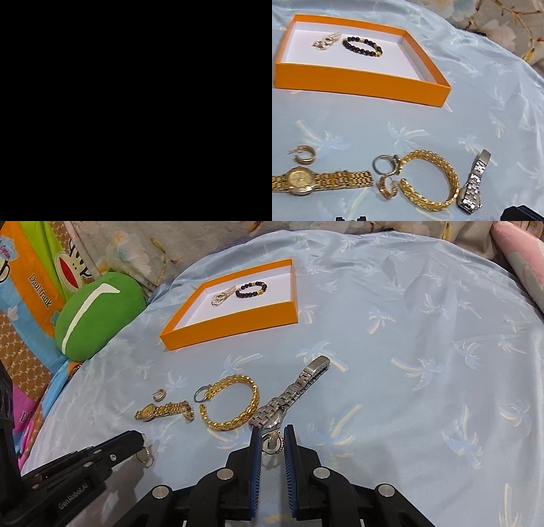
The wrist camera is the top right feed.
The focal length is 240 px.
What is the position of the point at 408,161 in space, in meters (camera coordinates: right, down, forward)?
(0.001, 0.045, 0.209)

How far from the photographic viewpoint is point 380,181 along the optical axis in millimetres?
174

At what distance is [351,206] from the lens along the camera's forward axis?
0.150 m

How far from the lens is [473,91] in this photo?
1.317ft

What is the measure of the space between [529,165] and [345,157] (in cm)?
24.7

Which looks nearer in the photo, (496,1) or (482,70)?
(482,70)

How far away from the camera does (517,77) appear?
1.663ft

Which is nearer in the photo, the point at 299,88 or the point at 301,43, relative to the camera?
the point at 299,88

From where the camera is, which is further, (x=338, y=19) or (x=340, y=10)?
(x=340, y=10)

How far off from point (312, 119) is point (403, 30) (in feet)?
0.974

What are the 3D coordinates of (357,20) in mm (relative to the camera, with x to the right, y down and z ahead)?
(-82, -166, 406)

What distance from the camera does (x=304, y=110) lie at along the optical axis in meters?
0.214

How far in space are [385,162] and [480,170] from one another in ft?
0.335

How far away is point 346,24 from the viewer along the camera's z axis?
40.2cm

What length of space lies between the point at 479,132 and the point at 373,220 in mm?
198

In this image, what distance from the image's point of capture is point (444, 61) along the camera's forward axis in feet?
1.510

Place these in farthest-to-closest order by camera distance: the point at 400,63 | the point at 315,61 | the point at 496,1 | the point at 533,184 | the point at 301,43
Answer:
the point at 496,1 > the point at 400,63 > the point at 301,43 > the point at 315,61 > the point at 533,184

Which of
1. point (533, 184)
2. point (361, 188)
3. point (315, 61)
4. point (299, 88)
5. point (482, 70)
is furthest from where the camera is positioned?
point (482, 70)

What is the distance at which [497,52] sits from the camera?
603 millimetres

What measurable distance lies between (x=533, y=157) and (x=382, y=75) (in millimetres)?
242

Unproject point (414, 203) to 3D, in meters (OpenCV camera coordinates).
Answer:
(0.007, 0.070, 0.173)

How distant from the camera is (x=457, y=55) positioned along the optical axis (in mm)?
484

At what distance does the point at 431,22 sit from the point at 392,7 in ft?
0.287
